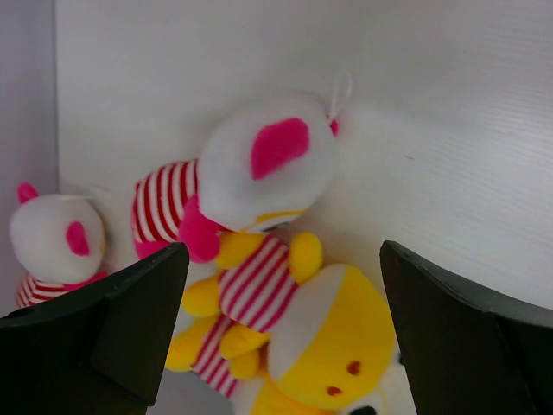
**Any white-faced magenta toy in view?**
Yep

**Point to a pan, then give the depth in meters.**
Not in view

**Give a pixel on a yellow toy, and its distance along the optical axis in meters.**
(333, 334), 0.25 metres

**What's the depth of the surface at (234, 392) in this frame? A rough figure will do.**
0.32 metres

